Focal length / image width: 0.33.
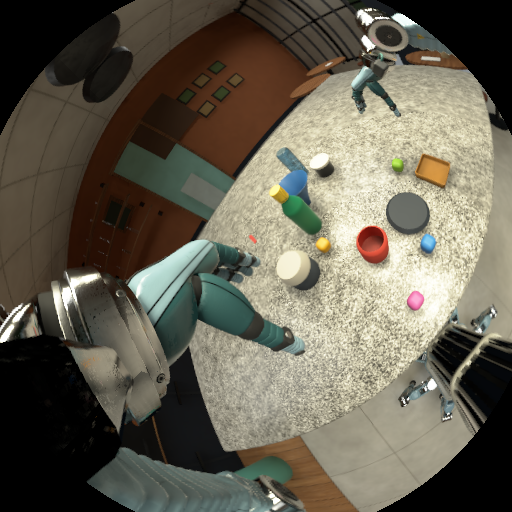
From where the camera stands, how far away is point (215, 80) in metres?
2.170

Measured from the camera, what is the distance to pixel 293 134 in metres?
0.766

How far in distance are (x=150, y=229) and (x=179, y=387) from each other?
3322 millimetres

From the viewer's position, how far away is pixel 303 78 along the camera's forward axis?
263.4 centimetres

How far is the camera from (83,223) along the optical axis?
8.158 ft

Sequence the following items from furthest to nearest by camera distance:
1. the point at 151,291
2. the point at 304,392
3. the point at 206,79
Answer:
the point at 206,79 > the point at 304,392 > the point at 151,291

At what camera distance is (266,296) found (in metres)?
0.516

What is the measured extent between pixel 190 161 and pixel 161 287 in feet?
12.527

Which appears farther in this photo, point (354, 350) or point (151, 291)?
point (354, 350)

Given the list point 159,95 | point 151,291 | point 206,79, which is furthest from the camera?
point 206,79

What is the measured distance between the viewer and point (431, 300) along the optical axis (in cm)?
19.2

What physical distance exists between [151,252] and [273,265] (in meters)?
4.156

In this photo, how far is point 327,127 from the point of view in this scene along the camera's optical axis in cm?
58.0

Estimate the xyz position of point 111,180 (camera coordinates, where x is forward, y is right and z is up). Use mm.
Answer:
(2446, -3071, 1604)

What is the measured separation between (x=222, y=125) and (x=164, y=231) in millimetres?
2764

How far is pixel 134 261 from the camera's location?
3609 millimetres

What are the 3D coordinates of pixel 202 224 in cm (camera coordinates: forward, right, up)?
(394.3, -129.5, 76.2)

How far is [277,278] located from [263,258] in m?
0.106

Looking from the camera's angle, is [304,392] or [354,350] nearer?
[354,350]

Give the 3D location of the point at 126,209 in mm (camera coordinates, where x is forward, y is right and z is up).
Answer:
(2870, -2820, 1013)

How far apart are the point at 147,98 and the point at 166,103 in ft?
1.572

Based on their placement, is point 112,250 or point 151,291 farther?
point 112,250

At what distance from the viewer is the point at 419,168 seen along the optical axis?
0.834 feet
